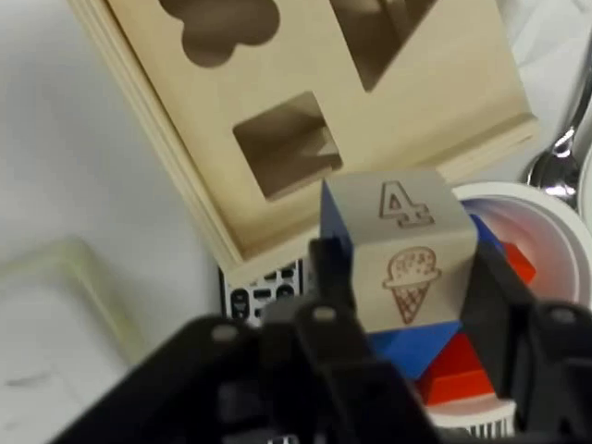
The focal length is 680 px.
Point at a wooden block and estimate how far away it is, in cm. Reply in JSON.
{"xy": [410, 287], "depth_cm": 15.8}
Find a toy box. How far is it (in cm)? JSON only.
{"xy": [299, 65], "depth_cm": 26.5}
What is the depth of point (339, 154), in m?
0.28
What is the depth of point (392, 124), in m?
0.28
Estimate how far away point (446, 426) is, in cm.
42.1
